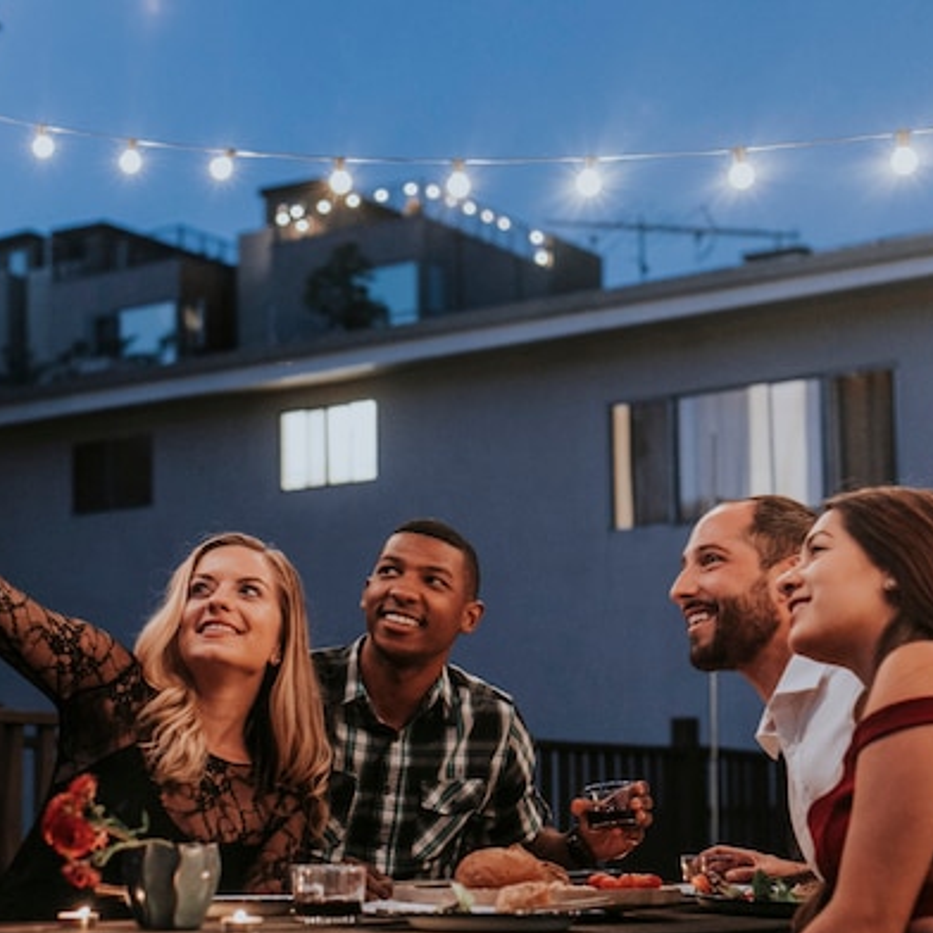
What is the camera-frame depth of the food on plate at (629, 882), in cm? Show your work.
Edge pixels: (586, 881), (662, 881)
True size across the line of sight ~ 12.7 cm
Apparent size = 662 - 586 = 76 px
Focal length ~ 2030 px
Distance = focal length * true size / apparent size = 2030 * 12.7 / 76 = 339.2 cm
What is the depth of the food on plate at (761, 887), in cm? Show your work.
Edge pixels: (689, 885), (816, 890)
True size across the line of sight ~ 21.1 cm
Apparent size = sqrt((816 - 689)**2 + (890 - 885)**2) = 127 px
Distance = focal length * true size / apparent size = 2030 * 21.1 / 127 = 337.3 cm
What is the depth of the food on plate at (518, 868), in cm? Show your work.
Edge pixels: (454, 878), (565, 870)
True size across the line of sight ~ 18.0 cm
Apparent size = sqrt((565 - 454)**2 + (878 - 870)**2) = 111 px
Distance = focal length * true size / apparent size = 2030 * 18.0 / 111 = 329.2 cm
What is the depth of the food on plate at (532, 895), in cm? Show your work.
Edge pixels: (496, 898), (556, 896)
True size across the line of sight ~ 8.9 cm
Apparent size = sqrt((556 - 496)**2 + (898 - 896)**2) = 60 px
Distance = focal length * true size / apparent size = 2030 * 8.9 / 60 = 301.1 cm
